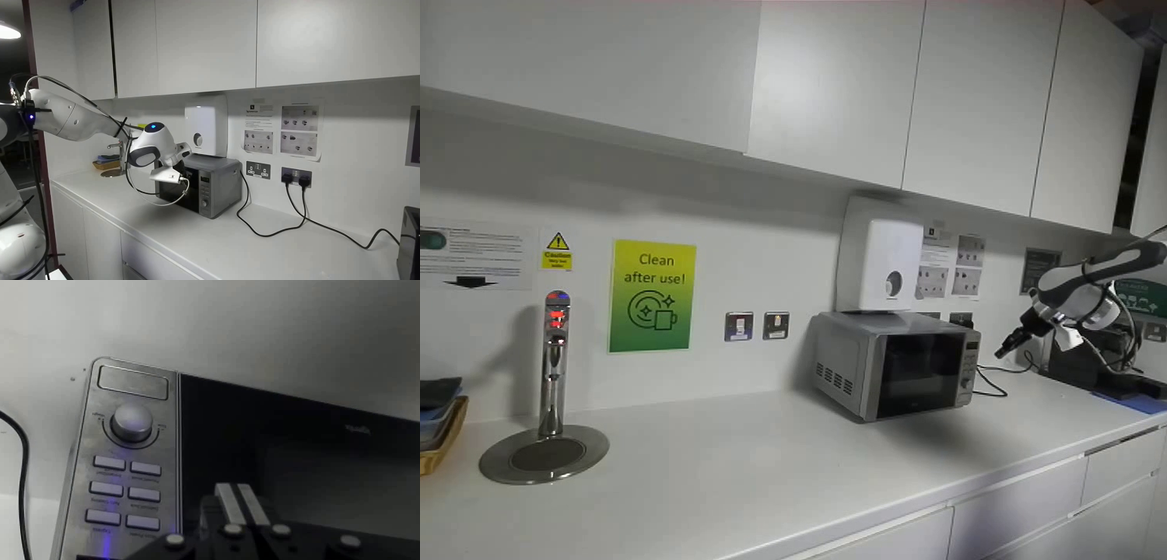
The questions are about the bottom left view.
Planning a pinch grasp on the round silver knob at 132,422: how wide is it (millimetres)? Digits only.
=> 31
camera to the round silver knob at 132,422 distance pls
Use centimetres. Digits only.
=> 30.5
